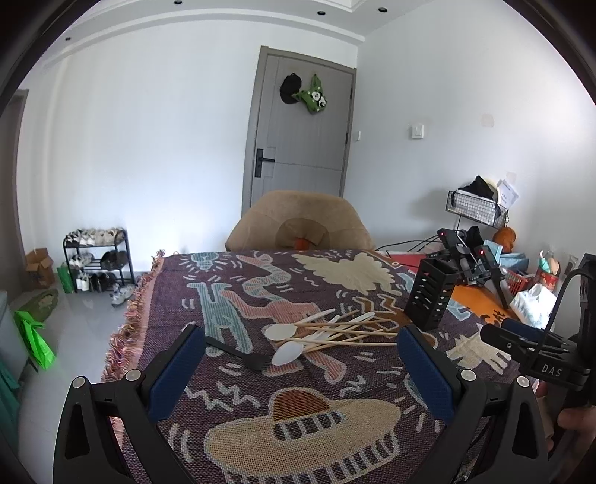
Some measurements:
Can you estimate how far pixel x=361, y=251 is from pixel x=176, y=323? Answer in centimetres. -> 61.1 centimetres
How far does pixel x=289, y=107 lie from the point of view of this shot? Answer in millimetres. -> 1538 millimetres
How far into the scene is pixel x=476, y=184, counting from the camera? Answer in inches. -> 25.8 inches
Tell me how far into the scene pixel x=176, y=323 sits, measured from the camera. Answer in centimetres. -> 32.9 centimetres
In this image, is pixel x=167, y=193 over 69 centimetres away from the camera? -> yes
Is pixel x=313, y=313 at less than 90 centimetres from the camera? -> yes
